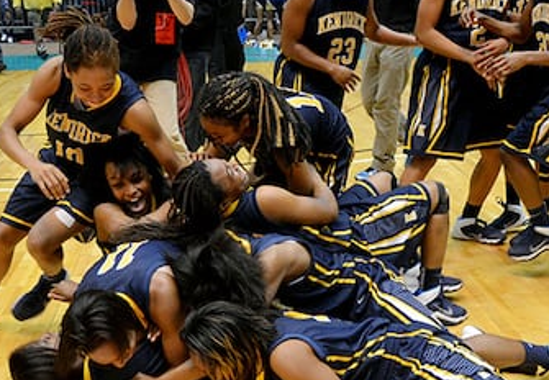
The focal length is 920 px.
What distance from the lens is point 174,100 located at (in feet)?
16.4

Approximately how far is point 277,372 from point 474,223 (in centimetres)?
248

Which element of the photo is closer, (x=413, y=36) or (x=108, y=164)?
(x=108, y=164)

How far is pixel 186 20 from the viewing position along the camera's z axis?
4.55 m

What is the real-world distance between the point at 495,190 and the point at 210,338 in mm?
3592

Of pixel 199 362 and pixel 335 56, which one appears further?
pixel 335 56

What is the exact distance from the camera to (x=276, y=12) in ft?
51.5

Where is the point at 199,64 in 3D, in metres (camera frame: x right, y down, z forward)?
(-0.50, -0.83, 6.15)

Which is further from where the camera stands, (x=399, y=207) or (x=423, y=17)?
(x=423, y=17)

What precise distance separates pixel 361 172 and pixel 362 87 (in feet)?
2.02

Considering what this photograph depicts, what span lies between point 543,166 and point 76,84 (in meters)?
2.14

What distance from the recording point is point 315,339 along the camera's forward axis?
2.77 meters

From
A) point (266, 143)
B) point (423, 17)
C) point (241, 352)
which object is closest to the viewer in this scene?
point (241, 352)

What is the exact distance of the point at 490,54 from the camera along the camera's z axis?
167 inches

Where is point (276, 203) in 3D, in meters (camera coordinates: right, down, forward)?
(0.01, 0.05, 3.16)

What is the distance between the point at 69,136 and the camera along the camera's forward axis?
3643mm

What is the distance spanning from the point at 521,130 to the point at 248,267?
192 cm

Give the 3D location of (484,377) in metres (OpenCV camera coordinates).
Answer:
(0.61, 0.54, 2.65)

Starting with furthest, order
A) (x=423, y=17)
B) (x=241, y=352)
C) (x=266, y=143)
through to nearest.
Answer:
(x=423, y=17)
(x=266, y=143)
(x=241, y=352)

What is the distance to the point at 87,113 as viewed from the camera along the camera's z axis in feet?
11.6

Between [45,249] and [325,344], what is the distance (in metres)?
1.40

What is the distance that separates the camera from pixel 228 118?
3195 millimetres

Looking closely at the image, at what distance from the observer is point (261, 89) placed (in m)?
3.23
